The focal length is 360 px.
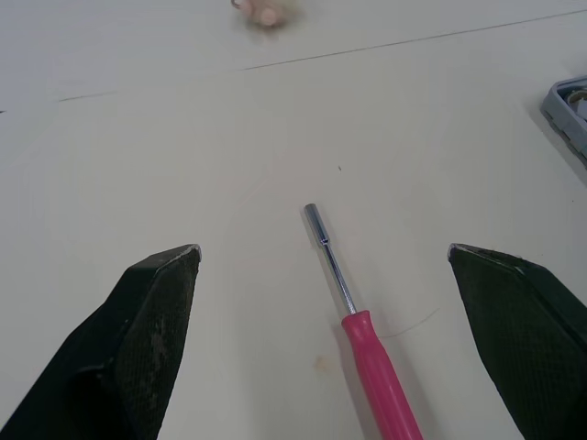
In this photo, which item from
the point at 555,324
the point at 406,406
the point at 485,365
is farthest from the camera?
the point at 406,406

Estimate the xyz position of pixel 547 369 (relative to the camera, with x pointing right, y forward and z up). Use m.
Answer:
(0.046, 0.064, -0.027)

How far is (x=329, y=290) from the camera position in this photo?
248 mm

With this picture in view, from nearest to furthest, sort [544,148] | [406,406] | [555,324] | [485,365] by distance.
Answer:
1. [555,324]
2. [485,365]
3. [406,406]
4. [544,148]

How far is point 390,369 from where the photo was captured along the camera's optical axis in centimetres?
21.1

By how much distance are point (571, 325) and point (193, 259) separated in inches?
3.35

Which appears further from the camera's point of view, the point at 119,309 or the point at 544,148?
the point at 544,148

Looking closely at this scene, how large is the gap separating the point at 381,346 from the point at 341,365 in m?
0.029

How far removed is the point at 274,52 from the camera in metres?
0.360

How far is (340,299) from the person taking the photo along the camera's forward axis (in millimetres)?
246

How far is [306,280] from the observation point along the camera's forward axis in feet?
0.822

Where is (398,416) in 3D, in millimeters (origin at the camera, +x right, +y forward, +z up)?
(58, 199, -110)

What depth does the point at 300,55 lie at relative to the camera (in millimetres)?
359

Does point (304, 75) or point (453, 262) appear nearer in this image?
point (453, 262)

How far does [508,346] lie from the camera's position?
76 mm

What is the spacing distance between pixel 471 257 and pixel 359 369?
0.152 meters

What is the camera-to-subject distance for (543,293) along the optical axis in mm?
67

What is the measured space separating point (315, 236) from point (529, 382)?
0.649 feet

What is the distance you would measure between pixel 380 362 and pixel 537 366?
0.157 meters

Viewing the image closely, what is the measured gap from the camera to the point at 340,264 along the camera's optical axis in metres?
0.257

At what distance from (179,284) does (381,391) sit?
166mm

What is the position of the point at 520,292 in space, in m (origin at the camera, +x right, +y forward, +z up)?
(0.045, 0.072, -0.015)

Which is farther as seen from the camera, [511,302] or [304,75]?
[304,75]
